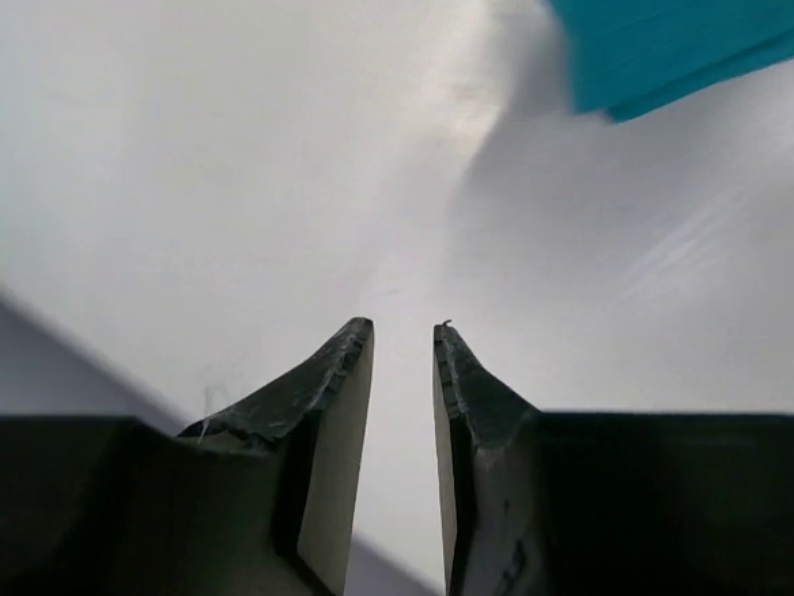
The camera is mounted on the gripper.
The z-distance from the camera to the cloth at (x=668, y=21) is 15.2cm.
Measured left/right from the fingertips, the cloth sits 7.4cm right.
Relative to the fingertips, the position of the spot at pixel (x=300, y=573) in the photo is lower.
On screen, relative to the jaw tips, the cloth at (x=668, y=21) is higher.
